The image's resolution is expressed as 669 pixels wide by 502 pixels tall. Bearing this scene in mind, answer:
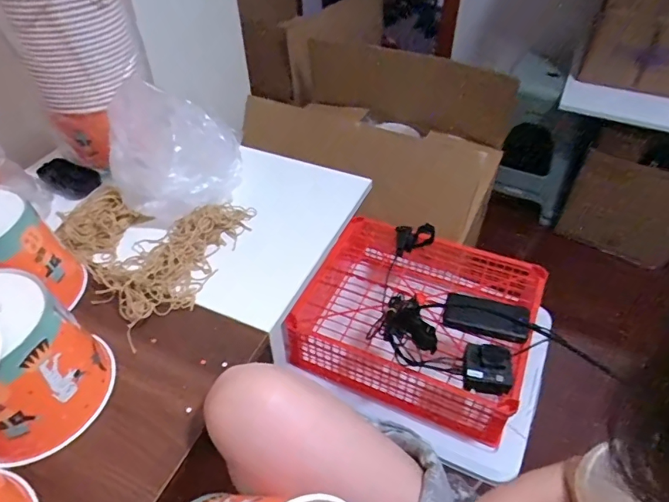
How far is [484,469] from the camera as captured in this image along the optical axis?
2.901ft

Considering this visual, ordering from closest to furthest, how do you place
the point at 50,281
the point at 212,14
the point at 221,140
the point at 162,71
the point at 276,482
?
the point at 276,482
the point at 50,281
the point at 221,140
the point at 212,14
the point at 162,71

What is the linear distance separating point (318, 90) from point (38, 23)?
1013 mm

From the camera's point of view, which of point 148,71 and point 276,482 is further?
point 148,71

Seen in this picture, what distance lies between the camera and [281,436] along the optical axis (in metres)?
0.431

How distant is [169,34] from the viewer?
1367 mm

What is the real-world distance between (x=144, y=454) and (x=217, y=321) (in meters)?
0.173

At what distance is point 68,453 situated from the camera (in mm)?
474

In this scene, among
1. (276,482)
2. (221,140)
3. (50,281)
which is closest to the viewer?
(276,482)

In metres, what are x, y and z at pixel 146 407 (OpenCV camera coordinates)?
(-0.207, 0.173, 0.517)

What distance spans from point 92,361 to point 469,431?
713mm

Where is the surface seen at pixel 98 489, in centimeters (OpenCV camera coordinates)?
(-22.9, 23.2, 45.4)

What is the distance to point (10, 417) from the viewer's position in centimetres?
43.6

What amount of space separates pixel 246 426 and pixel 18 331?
9.54 inches

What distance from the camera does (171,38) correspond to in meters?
1.381

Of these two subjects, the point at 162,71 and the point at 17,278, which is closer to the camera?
the point at 17,278

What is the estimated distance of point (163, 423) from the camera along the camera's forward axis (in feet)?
1.651

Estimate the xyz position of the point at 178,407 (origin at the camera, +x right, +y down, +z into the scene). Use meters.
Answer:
(-0.172, 0.173, 0.516)

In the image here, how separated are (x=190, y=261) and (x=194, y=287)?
0.144 ft

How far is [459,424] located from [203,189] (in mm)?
658

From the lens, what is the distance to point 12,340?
445 millimetres

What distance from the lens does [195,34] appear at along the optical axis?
4.472 ft

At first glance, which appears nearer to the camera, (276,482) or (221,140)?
(276,482)
